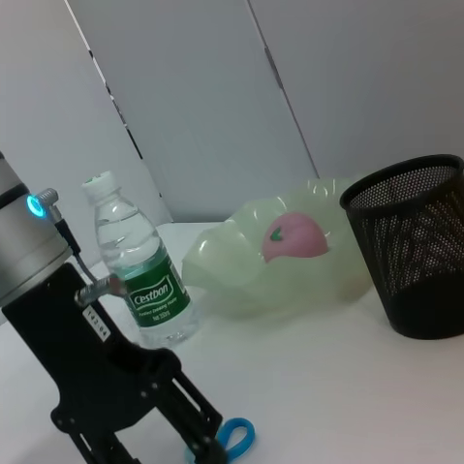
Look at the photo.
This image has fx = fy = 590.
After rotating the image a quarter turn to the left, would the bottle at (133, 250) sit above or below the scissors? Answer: below
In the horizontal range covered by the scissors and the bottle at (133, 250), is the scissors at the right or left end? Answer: right
